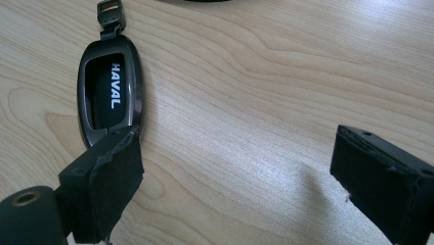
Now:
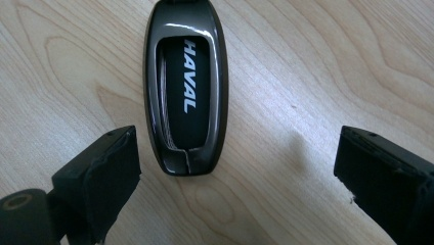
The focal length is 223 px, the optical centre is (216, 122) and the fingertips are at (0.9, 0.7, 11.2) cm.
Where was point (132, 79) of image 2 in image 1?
[74, 101]
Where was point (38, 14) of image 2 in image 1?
[7, 77]
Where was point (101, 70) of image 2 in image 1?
[50, 101]
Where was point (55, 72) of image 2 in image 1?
[12, 111]
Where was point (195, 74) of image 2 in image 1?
[119, 81]
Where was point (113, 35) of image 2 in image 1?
[62, 77]
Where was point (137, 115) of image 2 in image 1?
[76, 126]
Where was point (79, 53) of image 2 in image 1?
[34, 94]
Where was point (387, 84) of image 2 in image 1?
[273, 59]
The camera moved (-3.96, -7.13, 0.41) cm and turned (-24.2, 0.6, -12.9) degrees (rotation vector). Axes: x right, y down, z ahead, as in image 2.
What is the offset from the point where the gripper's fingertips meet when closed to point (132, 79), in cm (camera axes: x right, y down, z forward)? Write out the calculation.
Match in image 1: (74, 101)
Lens distortion: small
With the camera's turn undone = (74, 101) rotated by (24.2, -0.6, 12.9) degrees = (66, -45)
Disparity in y = -45 - 79 = -124 px
Pixels from centre = -45 - 122 = -167 px
Depth = (focal length * move down - pixels from centre * move ahead) / disparity = (223 * (-7.13) - (-167) * 0.41) / (-124) = (-1589.99 - (-68.47)) / (-124) = -1521.52 / (-124) = 12.3 cm
Right of the camera = (x - centre x) * depth / focal length = (132 - 216) * 12.3 / 223 = -4.6 cm
Down from the camera = (y - centre y) * depth / focal length = (79 - 122) * 12.3 / 223 = -2.4 cm
From the fingertips = (right, down, depth) - fingertips = (-4.6, -2.4, 12.3) - (0.9, 0.7, 11.2) = (-5.5, -3.1, 1.1) cm
If I closed now, would that point be between the fingertips? no
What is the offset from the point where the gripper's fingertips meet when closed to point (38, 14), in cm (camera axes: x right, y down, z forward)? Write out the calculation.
Match in image 1: (7, 77)
Lens distortion: small
With the camera's turn undone = (7, 77) rotated by (24.2, -0.6, 12.9) degrees = (-23, -104)
Disparity in y = -104 - 14 = -118 px
Pixels from centre = -104 - 122 = -226 px
Depth = (focal length * move down - pixels from centre * move ahead) / disparity = (223 * (-7.13) - (-226) * 0.41) / (-118) = (-1589.99 - (-92.66)) / (-118) = -1497.33 / (-118) = 12.7 cm
Right of the camera = (x - centre x) * depth / focal length = (38 - 216) * 12.7 / 223 = -10.1 cm
Down from the camera = (y - centre y) * depth / focal length = (14 - 122) * 12.7 / 223 = -6.2 cm
From the fingertips = (right, down, depth) - fingertips = (-10.1, -6.2, 12.7) - (0.9, 0.7, 11.2) = (-11.0, -6.9, 1.5) cm
If I closed now, would that point be between the fingertips? no
